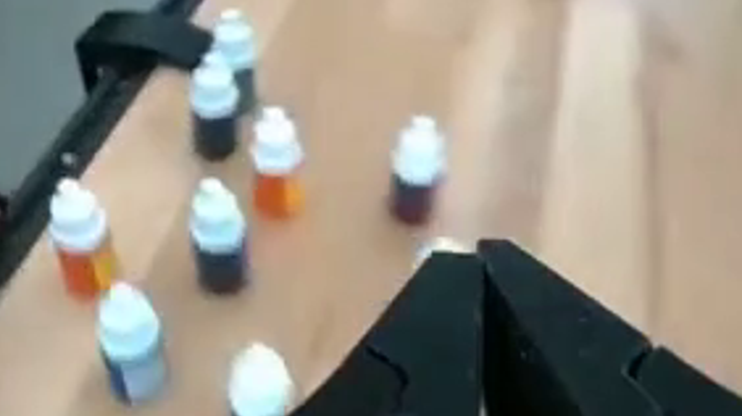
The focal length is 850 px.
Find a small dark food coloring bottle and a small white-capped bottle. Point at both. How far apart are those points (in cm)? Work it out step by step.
Small dark food coloring bottle: pixel (217, 96), depth ≈ 33.2 cm
Small white-capped bottle: pixel (130, 322), depth ≈ 25.1 cm
Difference in the image plane ≈ 7.0 cm
Depth difference = 33.2 - 25.1 = 8.1 cm
Distance = √(difference in the image plane² + depth difference²) = √(7.0² + 8.1²) = 10.7 cm
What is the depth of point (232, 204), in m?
0.28
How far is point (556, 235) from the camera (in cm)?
33.7
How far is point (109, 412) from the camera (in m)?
0.27
